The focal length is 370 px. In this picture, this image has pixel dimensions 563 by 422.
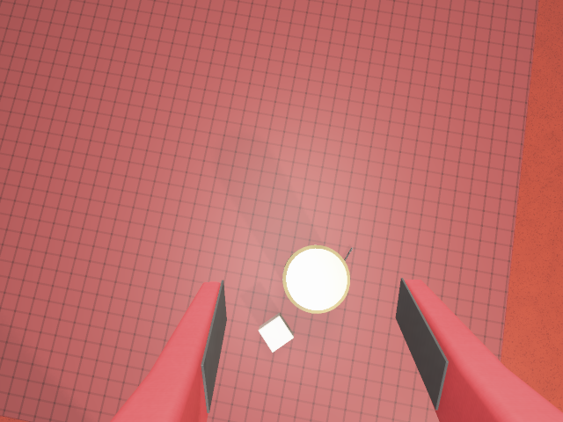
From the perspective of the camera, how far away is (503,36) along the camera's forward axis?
55.7cm

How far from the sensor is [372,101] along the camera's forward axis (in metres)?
0.546

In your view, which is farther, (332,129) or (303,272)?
(332,129)

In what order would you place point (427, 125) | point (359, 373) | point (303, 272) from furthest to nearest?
point (427, 125)
point (359, 373)
point (303, 272)

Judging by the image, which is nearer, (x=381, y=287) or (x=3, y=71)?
(x=381, y=287)

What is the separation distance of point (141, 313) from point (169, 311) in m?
0.038

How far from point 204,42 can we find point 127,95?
0.138m

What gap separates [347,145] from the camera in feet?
1.765

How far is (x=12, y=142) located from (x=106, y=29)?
217 mm

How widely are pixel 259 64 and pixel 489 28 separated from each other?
0.348 m

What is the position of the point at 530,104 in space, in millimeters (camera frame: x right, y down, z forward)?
(849, -365, 1279)

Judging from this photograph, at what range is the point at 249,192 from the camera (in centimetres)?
53.0

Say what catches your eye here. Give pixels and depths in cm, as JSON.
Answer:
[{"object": "can", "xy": [316, 279], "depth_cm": 40.6}, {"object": "cube", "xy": [275, 332], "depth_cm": 47.4}]

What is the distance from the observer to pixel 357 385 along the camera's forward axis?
0.495 m

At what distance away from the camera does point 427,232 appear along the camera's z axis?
521 mm

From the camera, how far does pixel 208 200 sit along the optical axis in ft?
1.738

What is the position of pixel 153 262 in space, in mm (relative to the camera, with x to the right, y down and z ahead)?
(-178, 71, 519)

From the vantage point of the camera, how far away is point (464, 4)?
564mm
